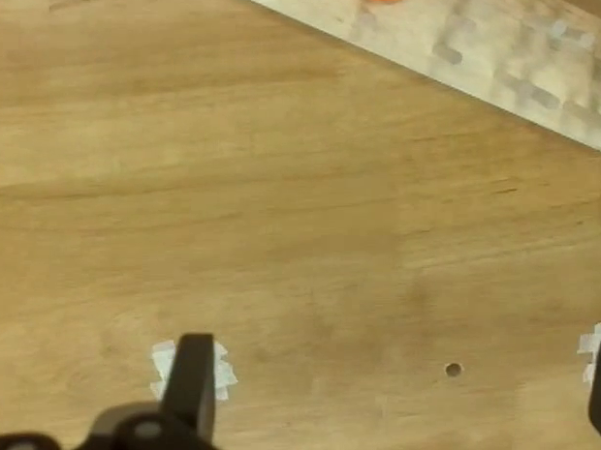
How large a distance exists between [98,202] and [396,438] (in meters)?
0.23

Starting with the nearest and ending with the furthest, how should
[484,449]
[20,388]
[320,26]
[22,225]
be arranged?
[320,26] < [22,225] < [20,388] < [484,449]

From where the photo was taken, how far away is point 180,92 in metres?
0.35

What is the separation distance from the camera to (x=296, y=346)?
0.40 metres

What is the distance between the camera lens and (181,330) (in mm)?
391

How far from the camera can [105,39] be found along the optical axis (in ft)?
1.10

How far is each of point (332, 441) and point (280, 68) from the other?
0.23 m

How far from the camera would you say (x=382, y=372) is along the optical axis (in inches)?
16.32

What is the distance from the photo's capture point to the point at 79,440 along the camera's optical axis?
409mm

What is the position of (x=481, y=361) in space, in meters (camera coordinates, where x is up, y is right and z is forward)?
(-0.081, 0.106, 0.419)

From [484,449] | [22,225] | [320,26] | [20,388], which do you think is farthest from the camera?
[484,449]

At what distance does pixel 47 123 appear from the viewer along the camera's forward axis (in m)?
0.34

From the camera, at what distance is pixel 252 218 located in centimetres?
37.4

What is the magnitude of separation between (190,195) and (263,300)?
72 mm

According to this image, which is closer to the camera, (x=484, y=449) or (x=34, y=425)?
(x=34, y=425)

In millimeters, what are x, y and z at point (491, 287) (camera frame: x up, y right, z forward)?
(-36, 107, 403)

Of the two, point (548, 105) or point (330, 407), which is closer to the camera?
point (548, 105)

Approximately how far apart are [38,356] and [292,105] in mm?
197

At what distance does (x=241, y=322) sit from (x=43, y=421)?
132 mm

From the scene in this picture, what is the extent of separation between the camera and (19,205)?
35.7cm

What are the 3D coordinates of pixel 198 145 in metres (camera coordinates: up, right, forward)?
(0.039, -0.051, 0.357)

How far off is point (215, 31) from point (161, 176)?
0.08 m

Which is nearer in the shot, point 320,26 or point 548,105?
point 320,26
